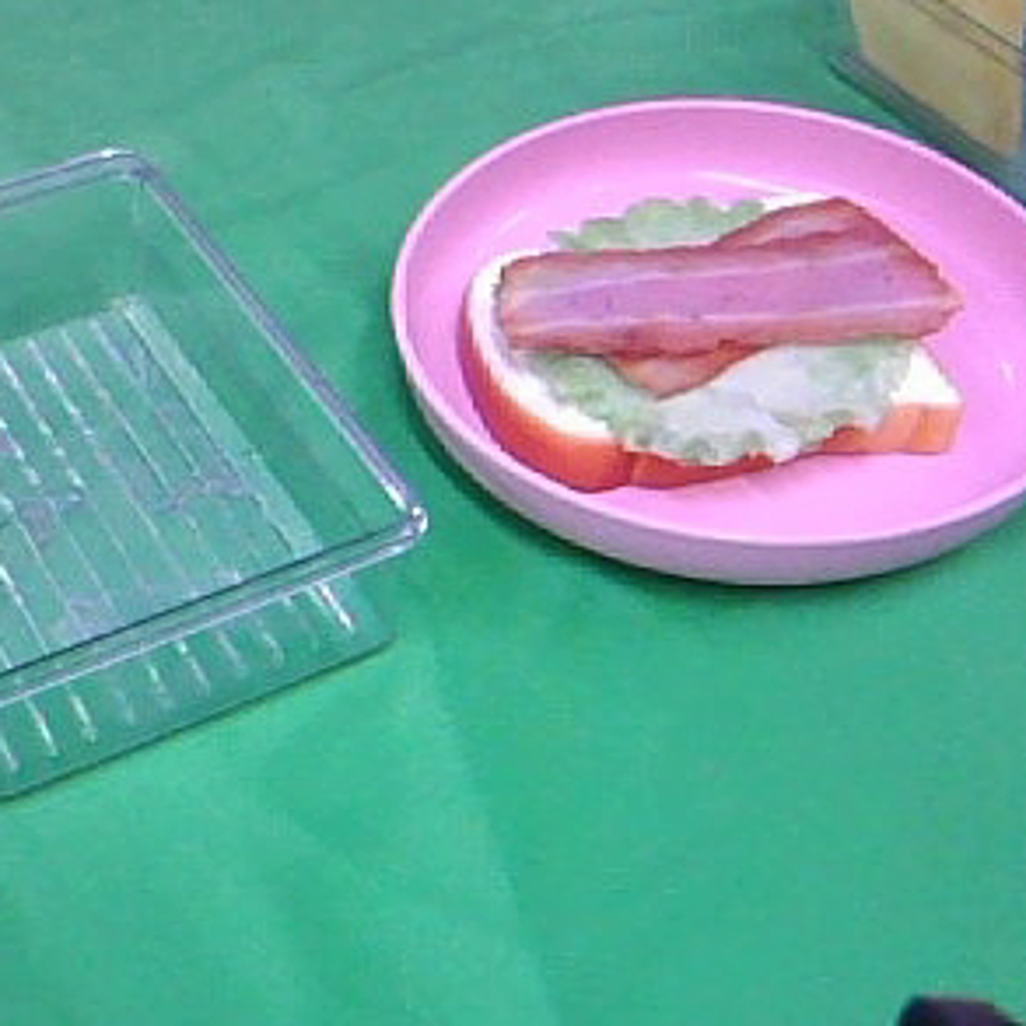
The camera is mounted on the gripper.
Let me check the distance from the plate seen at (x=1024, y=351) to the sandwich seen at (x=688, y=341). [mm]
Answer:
111
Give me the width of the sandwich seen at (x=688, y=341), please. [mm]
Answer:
142
